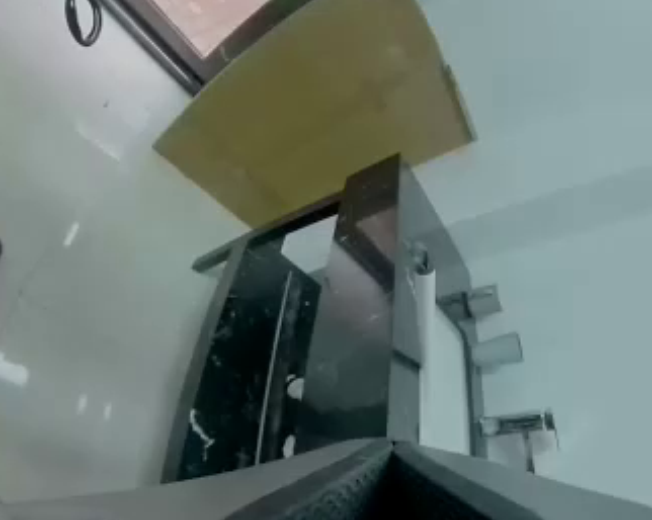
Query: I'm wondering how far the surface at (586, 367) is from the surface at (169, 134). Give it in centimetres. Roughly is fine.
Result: Looks like 172 cm.
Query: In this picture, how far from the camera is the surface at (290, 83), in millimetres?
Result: Somewhere near 1059 mm.
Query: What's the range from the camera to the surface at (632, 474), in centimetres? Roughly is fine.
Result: Maybe 40 cm.
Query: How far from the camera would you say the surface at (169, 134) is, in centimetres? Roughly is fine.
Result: Estimated at 123 cm.
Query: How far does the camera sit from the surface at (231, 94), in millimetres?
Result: The camera is 1104 mm from the surface at (231, 94).
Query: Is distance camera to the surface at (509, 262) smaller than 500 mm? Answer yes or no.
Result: no
